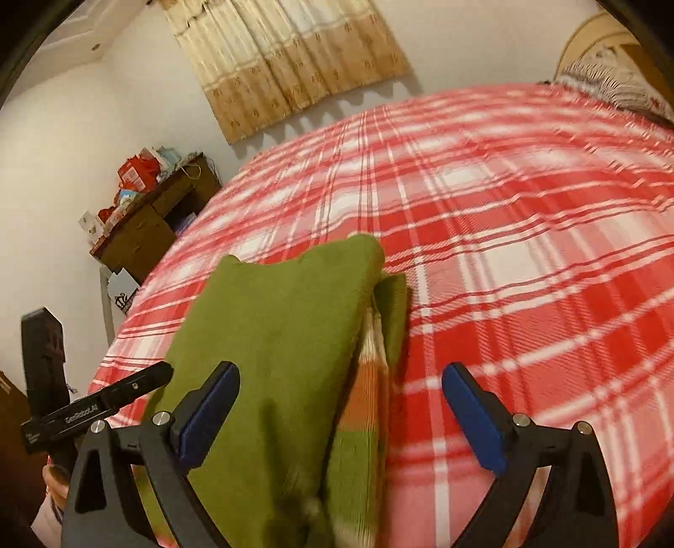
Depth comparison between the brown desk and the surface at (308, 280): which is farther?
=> the brown desk
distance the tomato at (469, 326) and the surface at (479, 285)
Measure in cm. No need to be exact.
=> I can't answer that: there isn't a tomato in the photo.
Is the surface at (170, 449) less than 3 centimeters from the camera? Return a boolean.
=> false
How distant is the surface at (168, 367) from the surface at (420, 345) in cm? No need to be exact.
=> 19 centimeters
